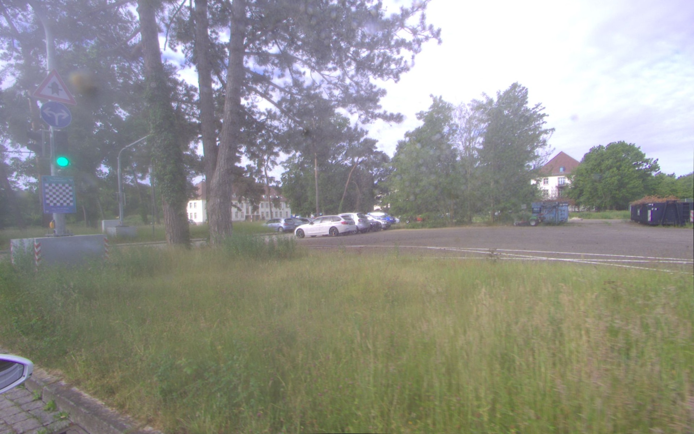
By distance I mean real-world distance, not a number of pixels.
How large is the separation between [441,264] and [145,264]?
6101 millimetres

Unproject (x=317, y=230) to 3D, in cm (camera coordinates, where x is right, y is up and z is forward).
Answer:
(-204, -43, 2450)

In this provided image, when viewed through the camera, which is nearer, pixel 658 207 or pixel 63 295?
pixel 63 295

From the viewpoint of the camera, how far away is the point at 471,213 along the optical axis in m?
28.8

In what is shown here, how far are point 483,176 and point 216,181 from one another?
19.3 meters

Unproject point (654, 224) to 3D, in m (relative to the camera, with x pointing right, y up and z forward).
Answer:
(20.80, -0.06, 24.02)

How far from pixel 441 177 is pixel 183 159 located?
25.5 meters

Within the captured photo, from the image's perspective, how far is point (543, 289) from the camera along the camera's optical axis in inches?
193

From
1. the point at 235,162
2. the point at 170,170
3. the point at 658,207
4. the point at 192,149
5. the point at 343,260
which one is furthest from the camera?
the point at 192,149

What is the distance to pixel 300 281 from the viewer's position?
5991 mm

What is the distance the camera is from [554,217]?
26.8 metres

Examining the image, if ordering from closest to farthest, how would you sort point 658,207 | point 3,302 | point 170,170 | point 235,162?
point 3,302 < point 170,170 < point 235,162 < point 658,207

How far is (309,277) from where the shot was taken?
6147mm

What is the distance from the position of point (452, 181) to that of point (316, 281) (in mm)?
23333

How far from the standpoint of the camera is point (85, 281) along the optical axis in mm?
5873

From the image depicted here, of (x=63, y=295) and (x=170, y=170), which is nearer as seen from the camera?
(x=63, y=295)

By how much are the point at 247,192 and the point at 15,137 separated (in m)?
20.6

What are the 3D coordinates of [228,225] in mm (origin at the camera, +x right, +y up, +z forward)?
(-3865, -52, 11529)

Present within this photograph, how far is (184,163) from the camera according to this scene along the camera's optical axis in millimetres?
11564

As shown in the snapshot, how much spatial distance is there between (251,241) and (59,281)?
408 centimetres

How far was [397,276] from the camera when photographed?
624cm

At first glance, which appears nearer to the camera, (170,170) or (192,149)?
(170,170)

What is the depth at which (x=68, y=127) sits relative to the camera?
8531 millimetres
